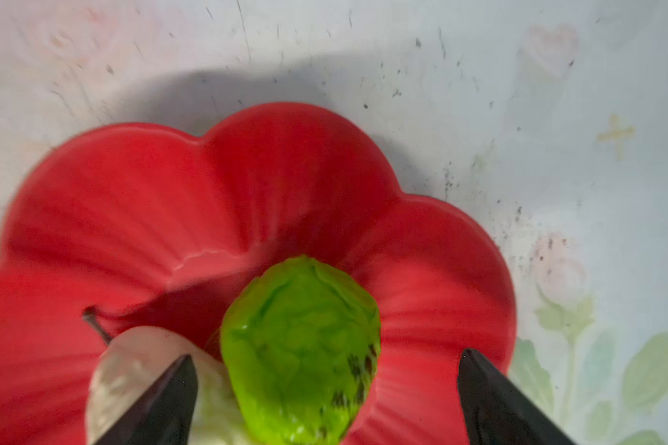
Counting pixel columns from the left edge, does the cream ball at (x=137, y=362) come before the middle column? yes
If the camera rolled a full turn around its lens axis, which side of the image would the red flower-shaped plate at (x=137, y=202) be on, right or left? left
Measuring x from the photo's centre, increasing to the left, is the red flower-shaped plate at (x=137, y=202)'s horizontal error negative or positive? positive
